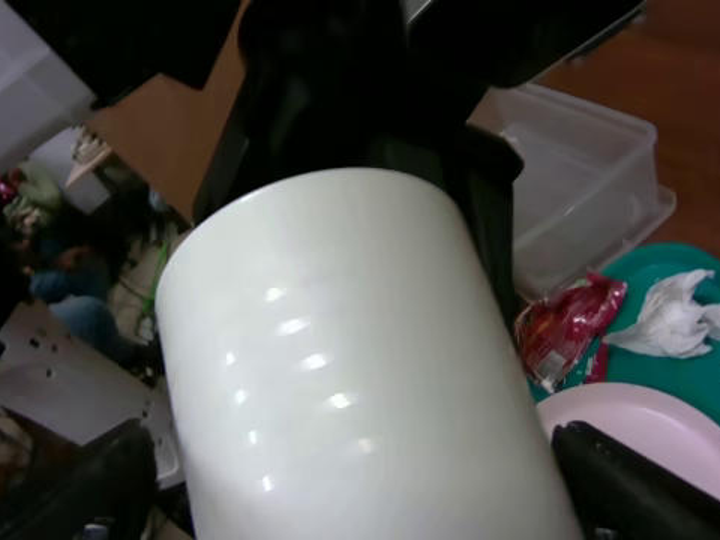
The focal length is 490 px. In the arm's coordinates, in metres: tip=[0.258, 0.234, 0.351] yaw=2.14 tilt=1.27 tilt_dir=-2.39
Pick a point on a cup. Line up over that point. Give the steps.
Cup: at (345, 345)
Spot straight below the gripper: (353, 446)
Offset right in the picture ≈ 0.017 m
Offset up in the picture ≈ 0.000 m
Picture right, in the arm's axes = (cos(yaw), sin(yaw)) = (cos(2.14), sin(2.14)) = (-0.539, 0.842)
Picture up, in the arm's axes = (-sin(yaw), cos(yaw)) = (-0.842, -0.539)
Move = offset right × picture right + offset up × picture up = 0.017 × (-0.539, 0.842) + 0.000 × (-0.842, -0.539) = (-0.009, 0.014) m
New position = tip + move = (0.258, 0.234) + (-0.009, 0.014) = (0.249, 0.248) m
Distance to move = √((-0.009)² + 0.014²) = 0.017 m
Lined up to begin with (within 0.02 m)? 0.017 < 0.02, so yes
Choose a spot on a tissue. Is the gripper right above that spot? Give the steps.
Tissue: at (690, 306)
Spot straight below the gripper: (353, 446)
Offset right in the picture ≈ 0.131 m
Offset up in the picture ≈ 0.224 m
Picture right, in the arm's axes = (cos(yaw), sin(yaw)) = (cos(2.14), sin(2.14)) = (-0.539, 0.842)
Picture up, in the arm's axes = (-sin(yaw), cos(yaw)) = (-0.842, -0.539)
Move = offset right × picture right + offset up × picture up = 0.131 × (-0.539, 0.842) + 0.224 × (-0.842, -0.539) = (-0.259, -0.010) m
New position = tip + move = (0.258, 0.234) + (-0.259, -0.010) = (-0.001, 0.224) m
Distance to move = √((-0.259)² + (-0.010)²) = 0.259 m
Lined up (within 0.02 m)? 0.259 ≥ 0.02, so no
